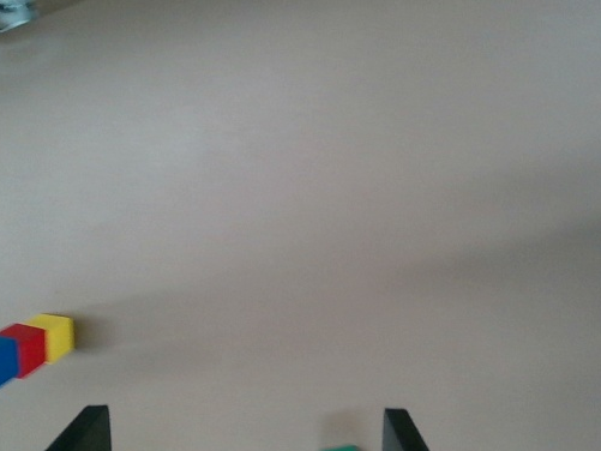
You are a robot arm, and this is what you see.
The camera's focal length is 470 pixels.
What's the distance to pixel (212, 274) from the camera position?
59 cm.
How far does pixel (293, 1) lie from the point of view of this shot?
52 cm.
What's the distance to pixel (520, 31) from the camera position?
49 cm.
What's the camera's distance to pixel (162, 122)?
57 cm.
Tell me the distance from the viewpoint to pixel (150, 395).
64 cm.
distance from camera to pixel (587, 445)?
56 cm.
